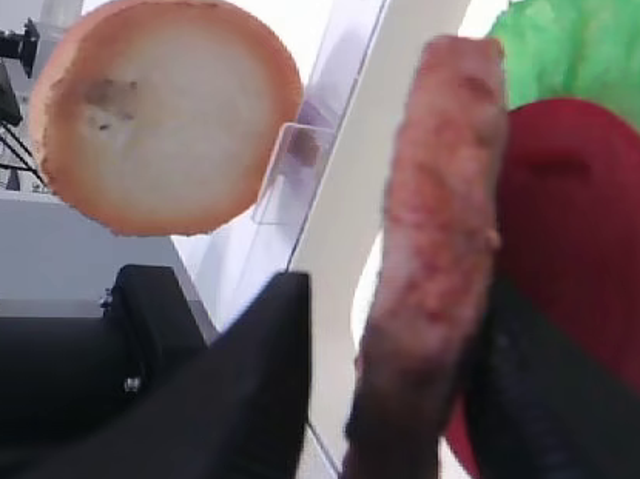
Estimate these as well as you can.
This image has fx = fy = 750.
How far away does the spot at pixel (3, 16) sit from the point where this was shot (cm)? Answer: 235.1 centimeters
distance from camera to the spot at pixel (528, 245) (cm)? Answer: 15.8 centimeters
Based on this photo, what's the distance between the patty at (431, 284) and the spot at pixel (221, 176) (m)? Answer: 0.202 meters
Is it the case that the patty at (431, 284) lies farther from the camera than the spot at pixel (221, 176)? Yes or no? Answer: no
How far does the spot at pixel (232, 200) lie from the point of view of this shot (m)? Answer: 0.298 meters
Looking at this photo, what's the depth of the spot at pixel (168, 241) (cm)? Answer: 93.5 centimeters
